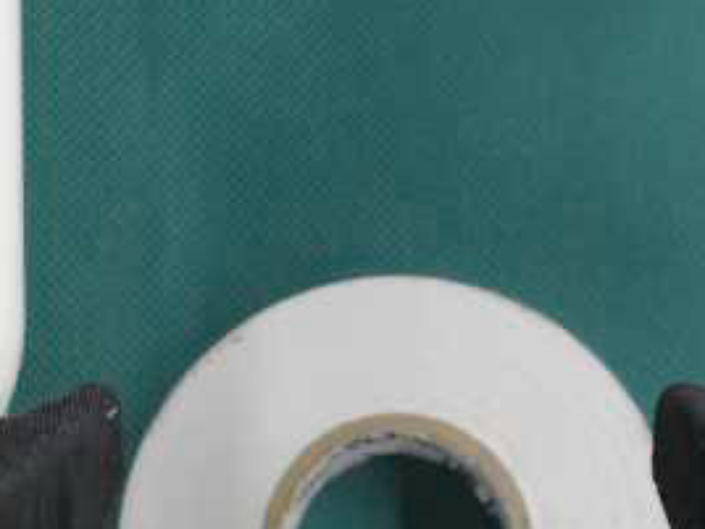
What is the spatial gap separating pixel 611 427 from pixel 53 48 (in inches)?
4.15

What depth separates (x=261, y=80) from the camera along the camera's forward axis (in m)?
0.261

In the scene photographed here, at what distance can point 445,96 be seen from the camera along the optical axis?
0.853 ft

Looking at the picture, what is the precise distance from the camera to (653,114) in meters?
0.259

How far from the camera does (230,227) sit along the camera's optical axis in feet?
0.836

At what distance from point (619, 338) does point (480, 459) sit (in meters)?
0.036

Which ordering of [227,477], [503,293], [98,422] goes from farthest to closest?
[503,293] > [227,477] > [98,422]

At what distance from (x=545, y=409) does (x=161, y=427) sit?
5.2cm

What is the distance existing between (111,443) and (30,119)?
106 mm

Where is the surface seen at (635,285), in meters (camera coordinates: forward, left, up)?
(0.251, -0.042, -0.003)

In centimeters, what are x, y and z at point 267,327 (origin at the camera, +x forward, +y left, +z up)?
(23.1, 1.2, -0.9)

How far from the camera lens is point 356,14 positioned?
26.4 cm

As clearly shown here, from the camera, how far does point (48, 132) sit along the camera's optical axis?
10.21 inches

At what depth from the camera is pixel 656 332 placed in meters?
0.249

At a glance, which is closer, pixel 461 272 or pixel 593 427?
pixel 593 427

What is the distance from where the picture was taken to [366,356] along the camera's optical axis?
0.230 m

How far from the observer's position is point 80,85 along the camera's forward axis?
26.1cm

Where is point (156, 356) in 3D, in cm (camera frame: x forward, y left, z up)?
(24.9, 2.9, -1.4)

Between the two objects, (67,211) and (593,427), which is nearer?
(593,427)

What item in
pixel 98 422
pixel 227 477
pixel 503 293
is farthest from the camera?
pixel 503 293

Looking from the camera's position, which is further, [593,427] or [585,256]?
[585,256]

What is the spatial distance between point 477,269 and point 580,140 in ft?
0.085
